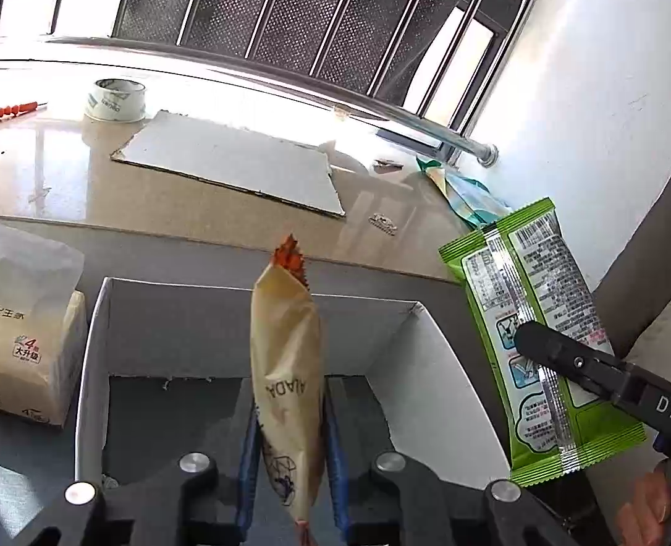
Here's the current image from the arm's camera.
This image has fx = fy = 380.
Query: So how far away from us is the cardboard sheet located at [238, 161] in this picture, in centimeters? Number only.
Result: 45.5
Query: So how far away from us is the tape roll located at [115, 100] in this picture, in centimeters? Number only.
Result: 41.7
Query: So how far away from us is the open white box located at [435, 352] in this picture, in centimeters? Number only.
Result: 34.2
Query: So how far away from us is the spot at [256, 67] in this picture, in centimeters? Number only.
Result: 60.7
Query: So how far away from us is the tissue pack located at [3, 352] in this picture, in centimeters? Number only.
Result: 18.3
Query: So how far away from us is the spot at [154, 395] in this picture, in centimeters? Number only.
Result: 29.2
